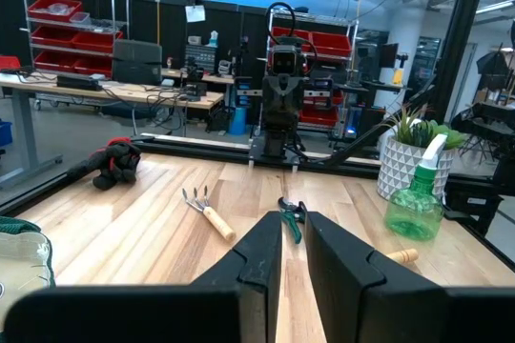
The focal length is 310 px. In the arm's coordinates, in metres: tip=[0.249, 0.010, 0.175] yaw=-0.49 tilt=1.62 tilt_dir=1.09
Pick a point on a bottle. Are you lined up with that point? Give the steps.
Bottle: pixel (413, 215)
Going straight down, the gripper lands: below the image
Gap right in the image ~ 0.239 m
Gap up in the image ~ 0.352 m
Image right, in the arm's axes = (cos(yaw), sin(yaw)) = (cos(-0.49), sin(-0.49)) = (0.882, -0.471)
Image up, in the arm's axes = (-sin(yaw), cos(yaw)) = (0.471, 0.882)
Move = gap right * image right + gap up * image up = 0.239 * (0.882, -0.471) + 0.352 * (0.471, 0.882) = (0.377, 0.198) m
New position = tip + move = (0.249, 0.010) + (0.377, 0.198) = (0.626, 0.208) m
Length of the move = sqrt(0.377**2 + 0.198**2) = 0.426 m
Lined up (within 0.02 m)? 0.426 >= 0.02, so no
